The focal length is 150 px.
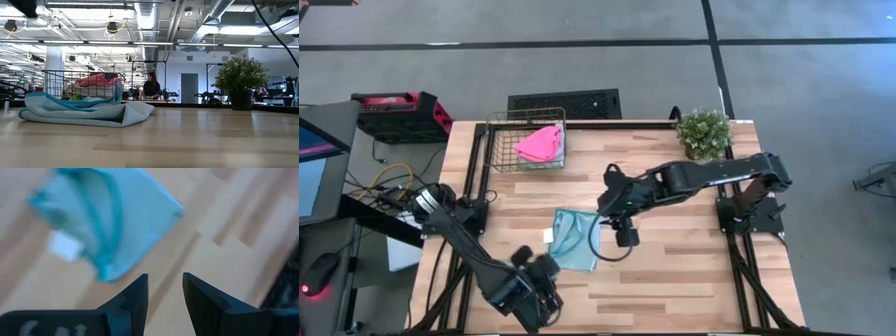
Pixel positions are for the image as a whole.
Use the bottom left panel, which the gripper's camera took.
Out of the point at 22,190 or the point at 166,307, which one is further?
the point at 22,190

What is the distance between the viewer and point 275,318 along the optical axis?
35 millimetres

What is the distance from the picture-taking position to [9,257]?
0.241m

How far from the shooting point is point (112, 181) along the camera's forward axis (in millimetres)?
257

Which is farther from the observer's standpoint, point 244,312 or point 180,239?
point 180,239

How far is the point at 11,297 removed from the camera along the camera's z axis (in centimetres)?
23.3

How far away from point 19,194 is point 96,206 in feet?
0.446

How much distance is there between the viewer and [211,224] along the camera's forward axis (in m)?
0.248

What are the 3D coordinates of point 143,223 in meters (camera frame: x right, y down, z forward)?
(-0.012, -0.050, 0.248)

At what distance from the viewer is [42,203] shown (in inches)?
9.92

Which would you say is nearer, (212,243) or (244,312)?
(244,312)

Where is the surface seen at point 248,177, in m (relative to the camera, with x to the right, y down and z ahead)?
(0.169, -0.133, 0.259)

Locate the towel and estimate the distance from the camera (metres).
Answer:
[107, 219], 0.248 metres

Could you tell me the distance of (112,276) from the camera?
23.6 centimetres

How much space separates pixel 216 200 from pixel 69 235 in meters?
0.250

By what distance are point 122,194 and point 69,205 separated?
0.295 feet

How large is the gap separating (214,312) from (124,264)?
0.618 ft

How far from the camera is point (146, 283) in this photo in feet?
0.297
